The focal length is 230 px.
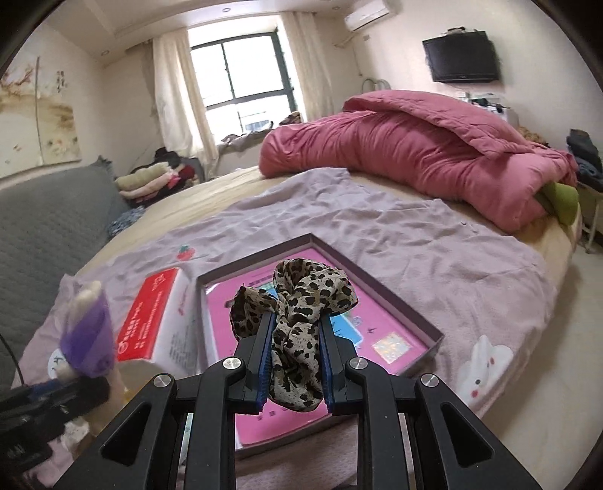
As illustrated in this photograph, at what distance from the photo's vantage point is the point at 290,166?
108.2cm

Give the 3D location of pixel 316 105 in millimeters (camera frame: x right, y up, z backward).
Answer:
(256, 2063, -2660)

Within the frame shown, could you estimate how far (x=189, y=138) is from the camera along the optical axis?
2305 millimetres

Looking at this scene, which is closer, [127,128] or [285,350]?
[285,350]

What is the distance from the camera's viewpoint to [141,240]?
31.80 inches

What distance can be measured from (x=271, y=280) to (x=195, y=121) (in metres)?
2.762

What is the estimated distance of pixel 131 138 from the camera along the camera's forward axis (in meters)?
2.010

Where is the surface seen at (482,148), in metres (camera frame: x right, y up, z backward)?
(0.371, 0.219, -0.315)

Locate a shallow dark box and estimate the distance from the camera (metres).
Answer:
[411, 309], 0.226 metres

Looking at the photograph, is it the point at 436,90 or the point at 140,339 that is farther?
the point at 436,90

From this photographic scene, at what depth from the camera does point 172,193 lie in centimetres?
175.7

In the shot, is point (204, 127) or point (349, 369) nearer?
point (349, 369)

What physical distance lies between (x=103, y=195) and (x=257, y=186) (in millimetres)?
1233

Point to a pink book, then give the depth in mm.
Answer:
[377,320], 262 mm

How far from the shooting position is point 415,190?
2.053ft

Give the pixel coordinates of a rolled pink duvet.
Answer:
(415, 151)

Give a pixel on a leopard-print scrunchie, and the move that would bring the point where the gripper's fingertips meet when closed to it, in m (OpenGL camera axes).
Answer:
(302, 298), offset (0.001, 0.016, 0.013)

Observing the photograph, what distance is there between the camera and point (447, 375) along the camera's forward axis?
0.575ft

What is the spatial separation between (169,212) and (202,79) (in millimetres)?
3006

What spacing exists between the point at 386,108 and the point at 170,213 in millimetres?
1096

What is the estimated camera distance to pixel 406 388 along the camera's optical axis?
0.065 metres
